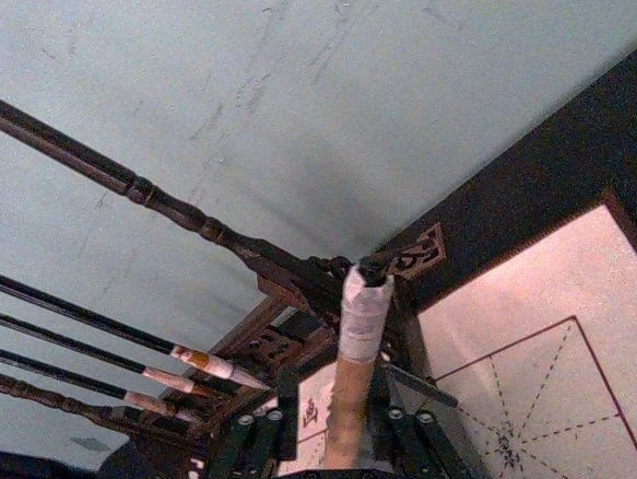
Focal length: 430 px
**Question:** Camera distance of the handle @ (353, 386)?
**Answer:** Roughly 14.0 cm from the viewpoint.

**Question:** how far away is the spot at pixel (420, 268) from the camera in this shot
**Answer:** Close to 33.0 cm.

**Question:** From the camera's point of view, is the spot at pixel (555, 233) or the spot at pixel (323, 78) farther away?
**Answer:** I'd go with the spot at pixel (323, 78).

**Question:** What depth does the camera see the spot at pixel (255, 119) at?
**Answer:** The depth is 31.1 cm.

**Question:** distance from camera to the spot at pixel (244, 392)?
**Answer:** Its depth is about 34.1 cm.

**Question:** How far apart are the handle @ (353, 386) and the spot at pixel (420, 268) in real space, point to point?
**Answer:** Estimated: 20.2 cm.

